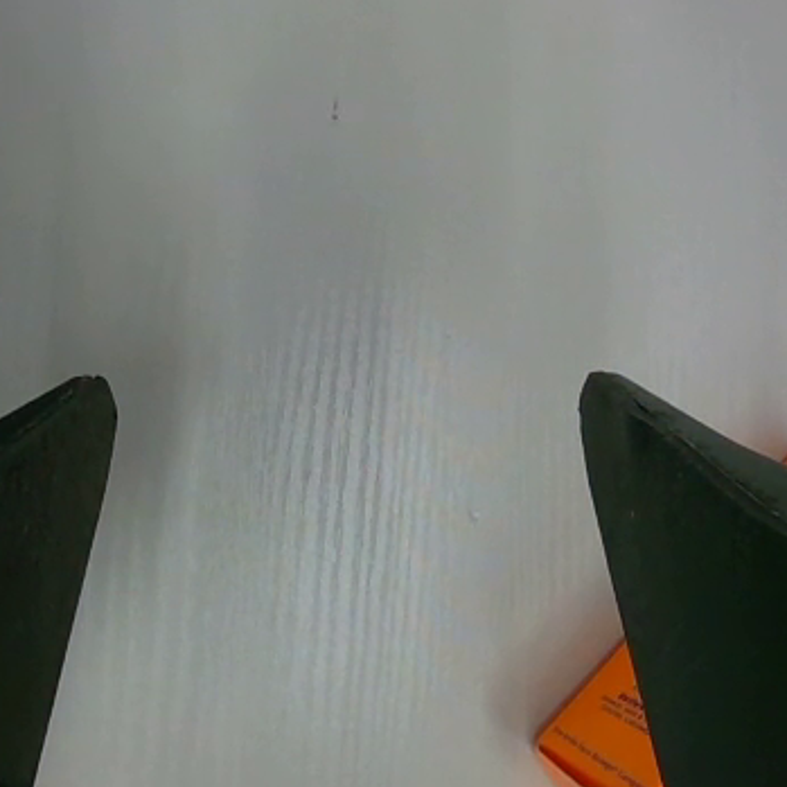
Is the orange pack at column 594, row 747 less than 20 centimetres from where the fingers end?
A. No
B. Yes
B.
